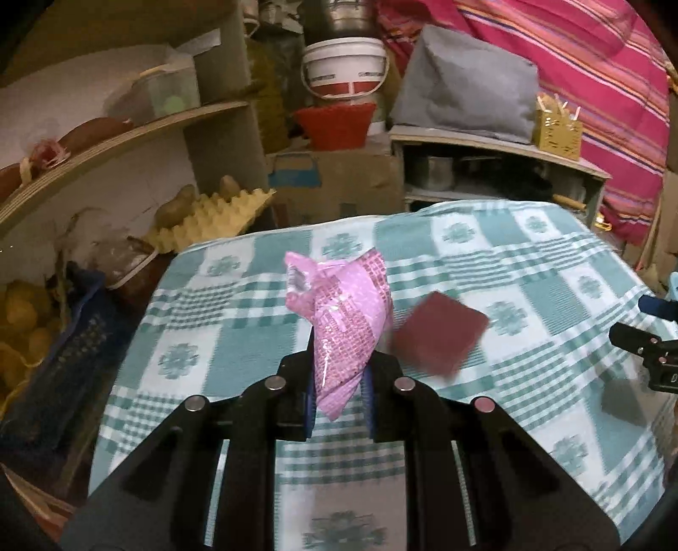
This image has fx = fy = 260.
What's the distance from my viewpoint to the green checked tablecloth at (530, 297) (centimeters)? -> ~22.6 cm.
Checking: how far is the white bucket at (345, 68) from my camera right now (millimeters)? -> ~669 mm.
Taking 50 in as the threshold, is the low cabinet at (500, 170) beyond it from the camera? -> No.
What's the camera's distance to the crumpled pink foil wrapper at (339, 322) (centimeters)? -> ~9.7 cm.
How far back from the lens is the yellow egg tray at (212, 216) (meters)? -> ~0.585 m.
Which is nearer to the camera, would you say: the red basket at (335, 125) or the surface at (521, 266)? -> The surface at (521, 266).
